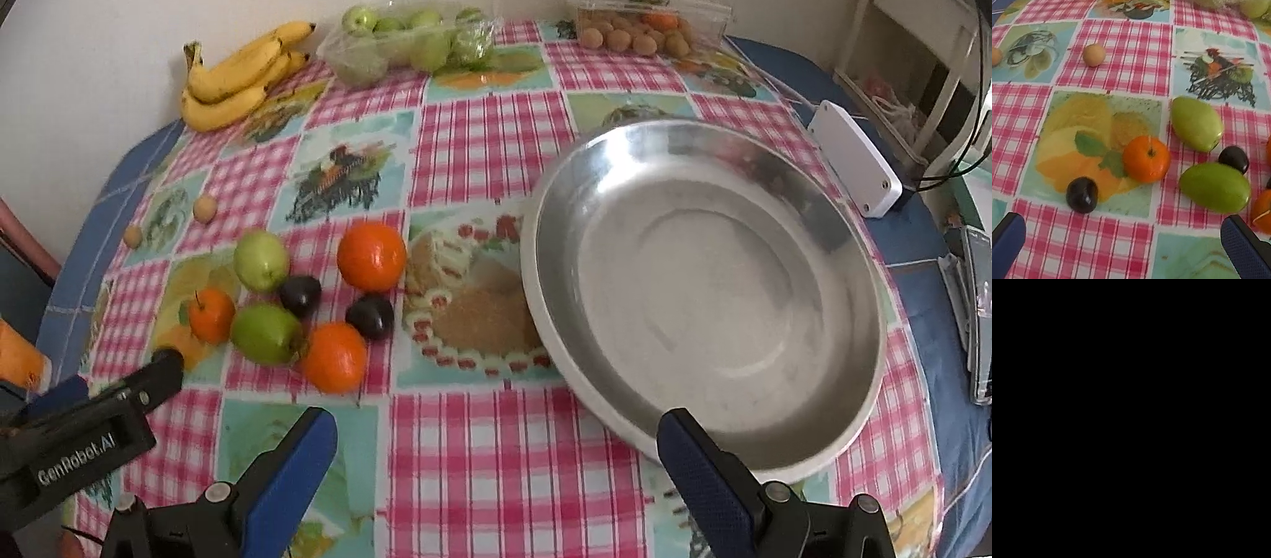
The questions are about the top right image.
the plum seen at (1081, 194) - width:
2.5 cm
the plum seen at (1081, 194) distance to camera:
16.9 cm
